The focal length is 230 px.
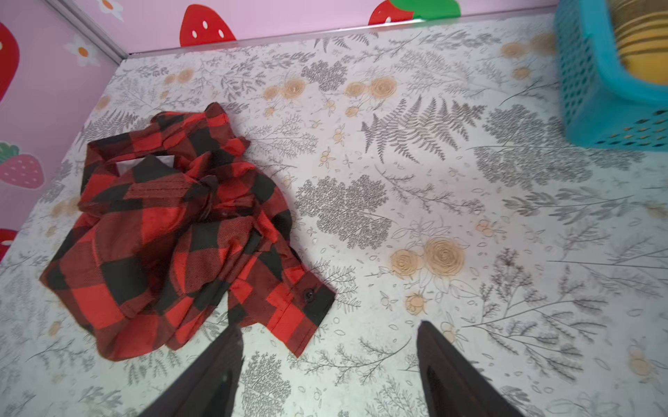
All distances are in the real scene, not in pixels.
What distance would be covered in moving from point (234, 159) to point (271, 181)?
8.1cm

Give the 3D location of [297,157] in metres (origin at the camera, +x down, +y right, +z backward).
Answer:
(-0.062, -0.048, -0.344)

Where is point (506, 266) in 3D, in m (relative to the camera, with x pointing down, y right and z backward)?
(0.059, 0.176, -0.233)

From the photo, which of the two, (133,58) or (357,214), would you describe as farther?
(133,58)

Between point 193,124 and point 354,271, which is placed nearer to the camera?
point 354,271

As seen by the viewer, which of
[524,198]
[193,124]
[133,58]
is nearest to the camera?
[524,198]

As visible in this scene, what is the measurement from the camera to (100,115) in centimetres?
51.0

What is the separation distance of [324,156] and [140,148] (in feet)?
0.91

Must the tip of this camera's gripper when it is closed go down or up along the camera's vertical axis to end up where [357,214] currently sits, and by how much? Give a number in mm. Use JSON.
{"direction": "up", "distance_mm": 37}

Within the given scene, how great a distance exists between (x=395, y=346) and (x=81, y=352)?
0.41 meters

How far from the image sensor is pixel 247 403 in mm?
247

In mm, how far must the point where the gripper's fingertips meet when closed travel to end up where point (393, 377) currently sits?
179

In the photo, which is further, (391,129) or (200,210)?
(391,129)

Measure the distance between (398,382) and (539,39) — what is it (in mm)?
433

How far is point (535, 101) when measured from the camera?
0.28 m

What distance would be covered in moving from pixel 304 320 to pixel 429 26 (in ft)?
1.44

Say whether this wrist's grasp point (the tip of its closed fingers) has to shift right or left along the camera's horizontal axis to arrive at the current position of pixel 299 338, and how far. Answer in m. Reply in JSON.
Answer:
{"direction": "left", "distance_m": 0.031}

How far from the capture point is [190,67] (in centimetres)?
49.0

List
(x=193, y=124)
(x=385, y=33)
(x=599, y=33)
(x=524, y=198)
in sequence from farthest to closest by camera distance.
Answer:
(x=385, y=33) → (x=193, y=124) → (x=524, y=198) → (x=599, y=33)

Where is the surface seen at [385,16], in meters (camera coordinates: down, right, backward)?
(-0.304, 0.097, -0.409)

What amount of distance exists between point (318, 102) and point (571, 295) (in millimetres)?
364

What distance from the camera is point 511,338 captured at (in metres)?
0.21

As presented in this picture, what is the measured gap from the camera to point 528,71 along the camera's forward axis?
30.1 cm

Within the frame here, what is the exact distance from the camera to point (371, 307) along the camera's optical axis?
0.25 m

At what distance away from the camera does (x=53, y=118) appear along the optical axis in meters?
0.51

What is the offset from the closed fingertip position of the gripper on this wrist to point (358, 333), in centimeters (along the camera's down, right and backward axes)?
(7.7, 3.0, -15.0)

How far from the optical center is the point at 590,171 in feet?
0.80
